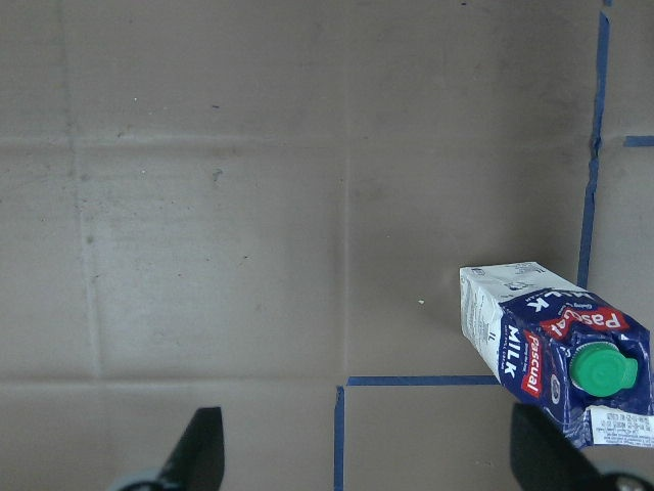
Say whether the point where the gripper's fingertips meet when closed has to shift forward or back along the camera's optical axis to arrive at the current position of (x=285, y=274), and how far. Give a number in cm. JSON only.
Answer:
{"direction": "forward", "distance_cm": 30.5}

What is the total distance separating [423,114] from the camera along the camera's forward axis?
0.438m

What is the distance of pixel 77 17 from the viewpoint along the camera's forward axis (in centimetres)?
42.0

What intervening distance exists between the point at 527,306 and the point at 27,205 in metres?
0.452

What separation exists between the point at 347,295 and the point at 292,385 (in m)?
0.111

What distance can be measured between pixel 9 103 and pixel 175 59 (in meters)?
0.159

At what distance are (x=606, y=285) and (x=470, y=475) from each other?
0.798 feet

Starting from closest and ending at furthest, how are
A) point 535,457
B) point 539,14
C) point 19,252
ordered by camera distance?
point 535,457 → point 539,14 → point 19,252

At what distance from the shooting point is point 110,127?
0.438m

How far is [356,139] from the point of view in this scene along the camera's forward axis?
0.442m

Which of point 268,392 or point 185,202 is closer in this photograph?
point 185,202

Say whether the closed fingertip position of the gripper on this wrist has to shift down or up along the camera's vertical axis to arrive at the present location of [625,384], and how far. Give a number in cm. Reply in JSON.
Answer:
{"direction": "down", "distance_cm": 2.5}

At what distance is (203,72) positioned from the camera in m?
0.430

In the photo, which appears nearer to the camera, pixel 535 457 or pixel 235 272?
pixel 535 457

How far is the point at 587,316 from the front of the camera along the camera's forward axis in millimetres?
306

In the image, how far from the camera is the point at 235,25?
0.423 metres

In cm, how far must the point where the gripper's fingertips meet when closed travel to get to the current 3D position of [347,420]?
35.6

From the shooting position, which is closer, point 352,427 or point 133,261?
point 133,261

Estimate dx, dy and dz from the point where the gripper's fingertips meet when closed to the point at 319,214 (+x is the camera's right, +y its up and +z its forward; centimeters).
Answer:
(-2.1, 8.9, 29.4)

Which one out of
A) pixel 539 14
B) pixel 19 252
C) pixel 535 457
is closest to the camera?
pixel 535 457

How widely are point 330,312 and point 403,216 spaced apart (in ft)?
0.389

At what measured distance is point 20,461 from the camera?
50.1cm

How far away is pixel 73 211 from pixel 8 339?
0.495 feet

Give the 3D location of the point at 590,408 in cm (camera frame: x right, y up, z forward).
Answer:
(16.3, -10.1, 29.5)

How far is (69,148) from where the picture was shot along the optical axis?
0.441 meters

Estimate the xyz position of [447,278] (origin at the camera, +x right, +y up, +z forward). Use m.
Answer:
(0.117, -0.031, 0.468)

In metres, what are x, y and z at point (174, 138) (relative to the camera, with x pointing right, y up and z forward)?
(-0.143, 0.101, 0.440)
